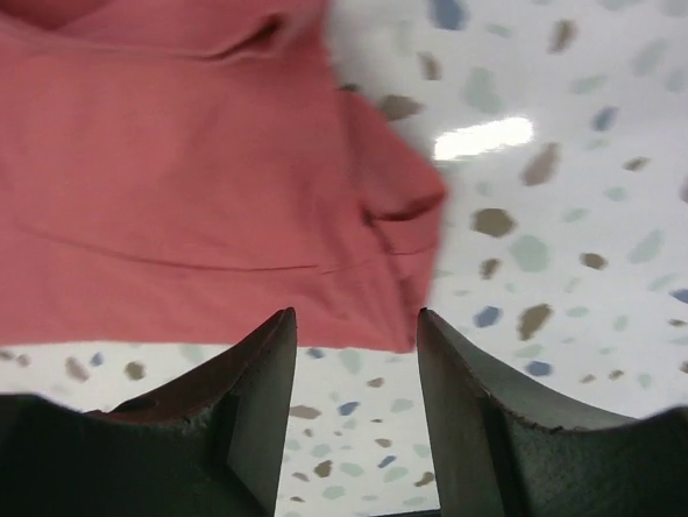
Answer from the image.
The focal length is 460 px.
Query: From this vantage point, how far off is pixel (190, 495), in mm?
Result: 61 mm
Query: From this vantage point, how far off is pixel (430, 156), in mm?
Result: 211 mm
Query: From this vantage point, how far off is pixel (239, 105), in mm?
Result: 206 mm
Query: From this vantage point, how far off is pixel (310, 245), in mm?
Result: 238 mm
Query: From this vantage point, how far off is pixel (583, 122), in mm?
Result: 197 mm
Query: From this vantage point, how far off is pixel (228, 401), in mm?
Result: 78 mm
